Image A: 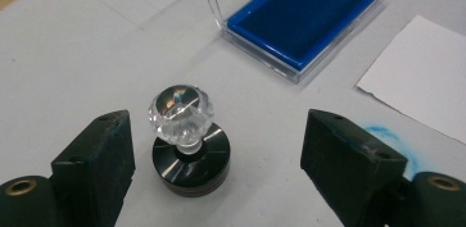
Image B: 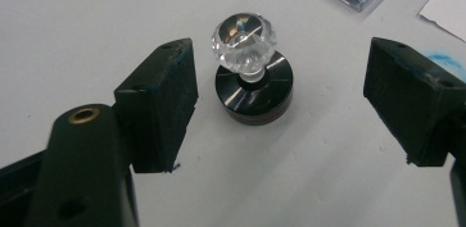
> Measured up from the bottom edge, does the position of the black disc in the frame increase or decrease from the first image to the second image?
increase
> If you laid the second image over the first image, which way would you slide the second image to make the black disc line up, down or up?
down
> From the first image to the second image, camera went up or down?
down
